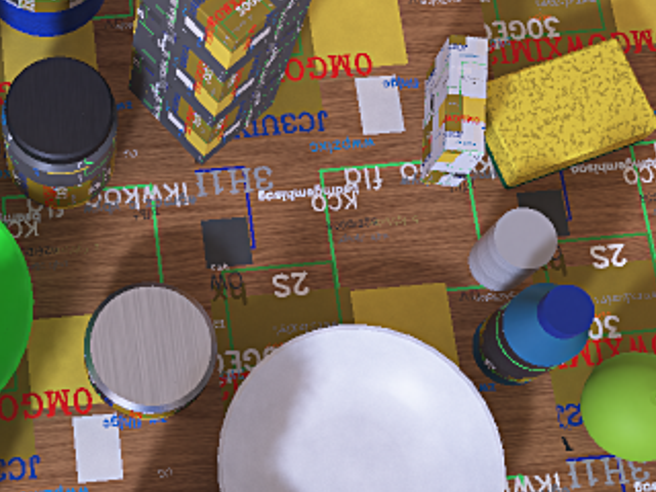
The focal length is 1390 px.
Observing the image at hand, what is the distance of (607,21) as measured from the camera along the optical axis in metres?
1.031

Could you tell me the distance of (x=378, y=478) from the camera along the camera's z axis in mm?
910

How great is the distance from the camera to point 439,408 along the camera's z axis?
916mm

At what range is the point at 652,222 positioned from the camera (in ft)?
3.264

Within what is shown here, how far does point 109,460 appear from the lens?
88.7 centimetres

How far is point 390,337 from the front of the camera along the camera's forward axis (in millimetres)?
901
